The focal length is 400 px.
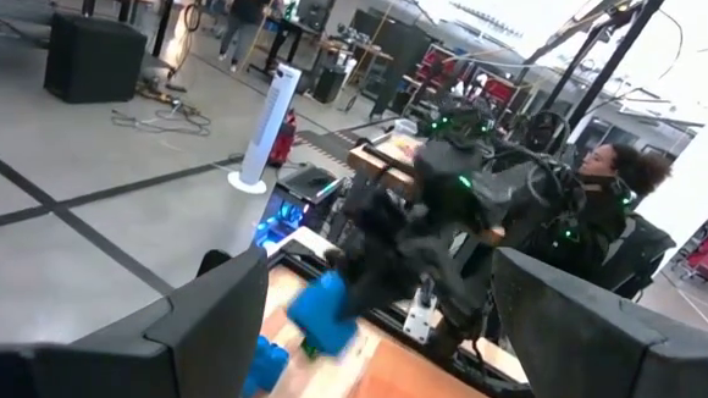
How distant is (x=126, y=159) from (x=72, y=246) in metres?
1.019

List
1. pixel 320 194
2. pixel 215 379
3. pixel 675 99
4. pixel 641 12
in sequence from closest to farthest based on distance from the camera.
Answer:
1. pixel 215 379
2. pixel 641 12
3. pixel 320 194
4. pixel 675 99

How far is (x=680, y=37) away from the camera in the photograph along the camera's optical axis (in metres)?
4.004

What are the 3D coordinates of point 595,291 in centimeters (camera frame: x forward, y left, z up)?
(7.9, -4.8, -1.8)

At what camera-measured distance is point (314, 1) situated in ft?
16.366

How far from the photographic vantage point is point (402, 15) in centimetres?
487.6

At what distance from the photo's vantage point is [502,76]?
4791 millimetres

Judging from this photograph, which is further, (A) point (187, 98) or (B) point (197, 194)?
(A) point (187, 98)

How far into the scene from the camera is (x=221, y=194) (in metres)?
2.793

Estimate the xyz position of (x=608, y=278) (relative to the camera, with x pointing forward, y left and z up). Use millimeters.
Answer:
(2036, -1310, -411)

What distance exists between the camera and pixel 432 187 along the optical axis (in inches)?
16.25

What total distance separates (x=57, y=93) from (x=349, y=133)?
9.903 feet

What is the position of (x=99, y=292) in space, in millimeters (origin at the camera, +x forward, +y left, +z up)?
(1649, 1081, -396)

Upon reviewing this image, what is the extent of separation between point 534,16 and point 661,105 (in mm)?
1677

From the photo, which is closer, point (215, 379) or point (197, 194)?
point (215, 379)

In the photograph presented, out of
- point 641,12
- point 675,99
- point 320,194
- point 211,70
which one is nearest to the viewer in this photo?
point 641,12

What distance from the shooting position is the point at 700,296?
5035 mm

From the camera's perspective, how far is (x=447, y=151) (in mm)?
431

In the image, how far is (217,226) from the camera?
2.444 m

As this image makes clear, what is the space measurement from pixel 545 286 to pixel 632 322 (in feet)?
0.061

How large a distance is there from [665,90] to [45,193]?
18.114 ft

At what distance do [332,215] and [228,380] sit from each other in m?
2.195

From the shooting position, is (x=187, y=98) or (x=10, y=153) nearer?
(x=10, y=153)
